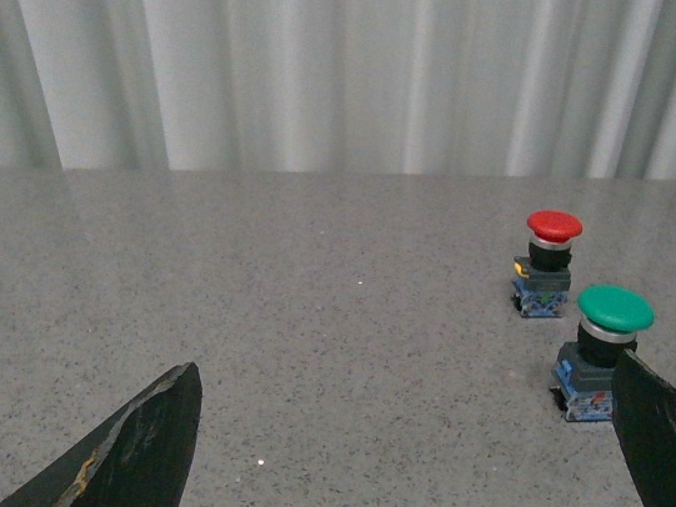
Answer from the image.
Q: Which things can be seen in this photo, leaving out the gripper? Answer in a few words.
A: Two push buttons, speckled tabletop, pale curtain
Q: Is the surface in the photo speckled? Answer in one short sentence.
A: Yes, the surface is speckled.
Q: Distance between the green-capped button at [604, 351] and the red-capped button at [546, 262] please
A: That's roughly 10.7 cm.
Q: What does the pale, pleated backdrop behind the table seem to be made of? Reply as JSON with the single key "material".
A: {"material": "fabric"}
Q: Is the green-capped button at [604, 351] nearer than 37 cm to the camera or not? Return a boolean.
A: True
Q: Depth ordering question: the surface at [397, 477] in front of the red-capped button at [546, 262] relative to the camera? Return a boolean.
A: True
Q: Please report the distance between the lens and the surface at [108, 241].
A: It's about 50.1 cm away.
